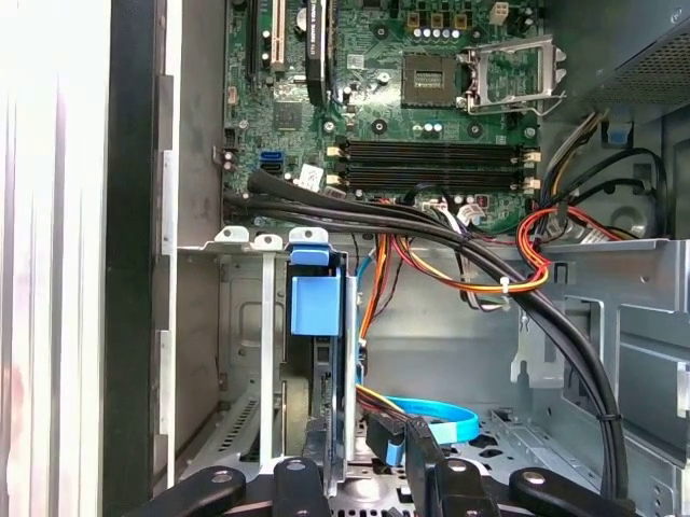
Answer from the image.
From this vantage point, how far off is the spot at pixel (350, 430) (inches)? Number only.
7.9
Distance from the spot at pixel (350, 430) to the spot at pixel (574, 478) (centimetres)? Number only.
14.2
